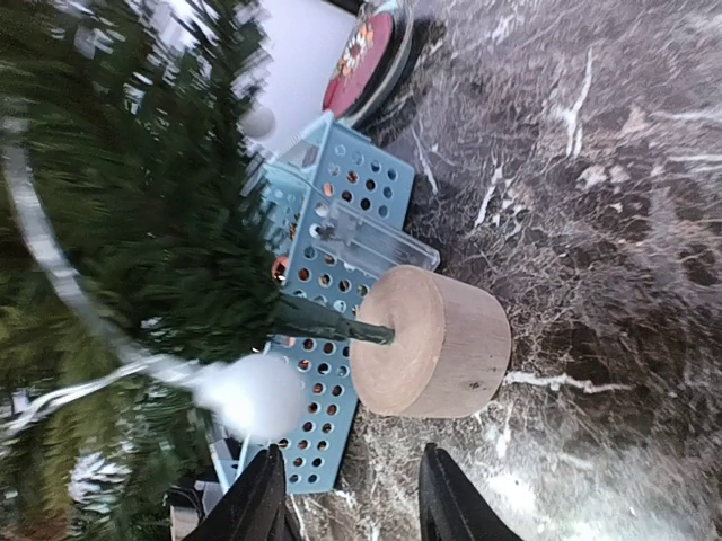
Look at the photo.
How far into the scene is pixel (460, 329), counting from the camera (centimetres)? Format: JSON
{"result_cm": 16.5}
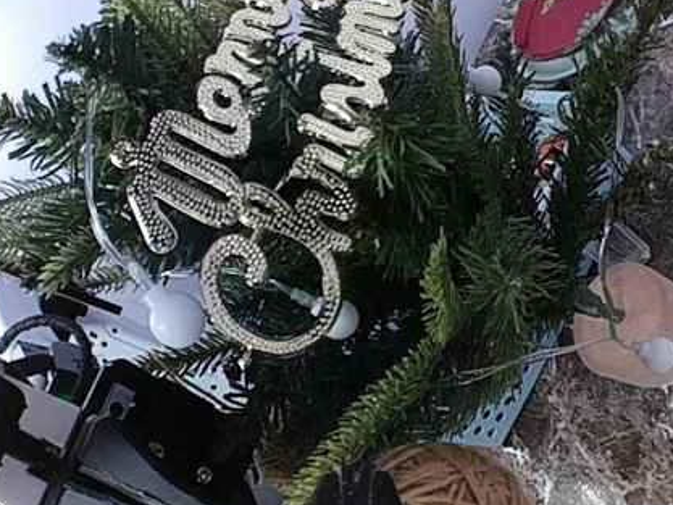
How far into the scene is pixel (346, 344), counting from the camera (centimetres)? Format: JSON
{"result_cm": 21.6}
